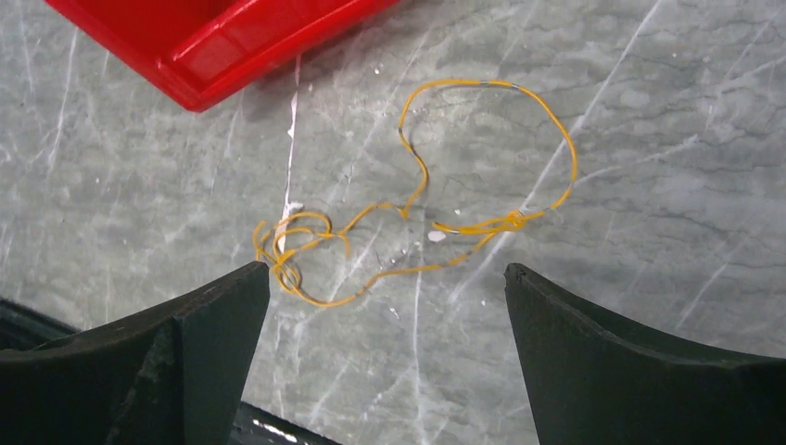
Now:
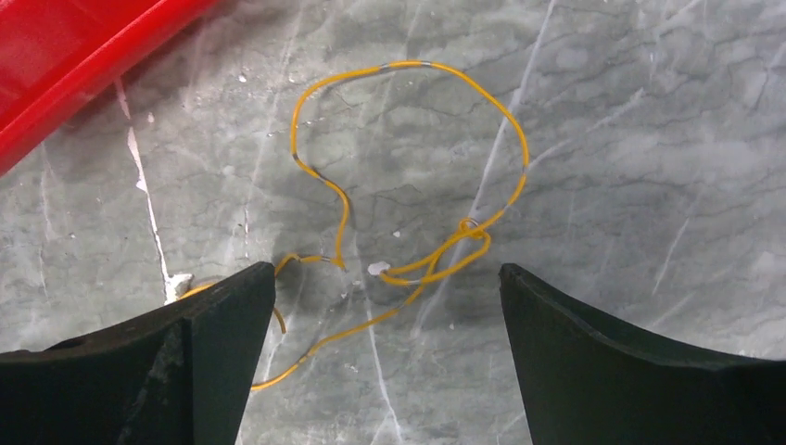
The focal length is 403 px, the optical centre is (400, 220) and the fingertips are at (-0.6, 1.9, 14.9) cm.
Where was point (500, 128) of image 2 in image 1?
[560, 144]
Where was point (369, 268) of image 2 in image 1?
[429, 234]
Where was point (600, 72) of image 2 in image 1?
[658, 114]
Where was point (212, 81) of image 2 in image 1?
[357, 69]
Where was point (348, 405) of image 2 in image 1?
[383, 345]
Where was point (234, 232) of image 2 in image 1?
[340, 180]
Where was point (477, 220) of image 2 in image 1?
[524, 215]
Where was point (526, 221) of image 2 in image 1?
[567, 227]
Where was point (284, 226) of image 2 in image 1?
[375, 184]
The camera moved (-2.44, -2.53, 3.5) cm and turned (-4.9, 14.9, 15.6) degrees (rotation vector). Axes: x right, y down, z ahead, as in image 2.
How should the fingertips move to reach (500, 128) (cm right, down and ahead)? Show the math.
In image 1: (560, 144)
Lens distortion: small
Without the rotation = (560, 144) rotated by (4.9, -14.9, -15.6) degrees = (422, 88)
Shift in x = 422 - 500 = -78 px
Pixels from centre = 422 - 400 = 22 px
Depth = (focal length * move right - pixels from centre * move ahead) / shift = (403 * (-2.44) - 22 * 3.5) / (-78) = (-983.32 - 77) / (-78) = -1060.32 / (-78) = 13.6 cm
Right of the camera = (x - centre x) * depth / focal length = (500 - 400) * 13.6 / 403 = 3.4 cm
Down from the camera = (y - centre y) * depth / focal length = (128 - 220) * 13.6 / 403 = -3.1 cm
From the fingertips = (right, down, depth) - fingertips = (3.4, -3.1, 13.6) - (-0.6, 1.9, 14.9) = (4.0, -5.0, -1.3) cm
Between the fingers? no
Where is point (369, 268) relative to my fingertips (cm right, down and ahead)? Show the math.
In image 1: (429, 234)
Lens distortion: small
Without the rotation = (429, 234) rotated by (4.9, -14.9, -15.6) degrees = (322, 206)
Shift in y = 206 - 268 = -62 px
Pixels from centre = 206 - 220 = -14 px
Depth = (focal length * move down - pixels from centre * move ahead) / shift = (403 * (-2.53) - (-14) * 3.5) / (-62) = (-1019.59 - (-49)) / (-62) = -970.59 / (-62) = 15.7 cm
Right of the camera = (x - centre x) * depth / focal length = (369 - 400) * 15.7 / 403 = -1.2 cm
Down from the camera = (y - centre y) * depth / focal length = (268 - 220) * 15.7 / 403 = 1.9 cm
From the fingertips = (right, down, depth) - fingertips = (-1.2, 1.9, 15.7) - (-0.6, 1.9, 14.9) = (-0.6, 0.0, 0.8) cm
Between the fingers? maybe
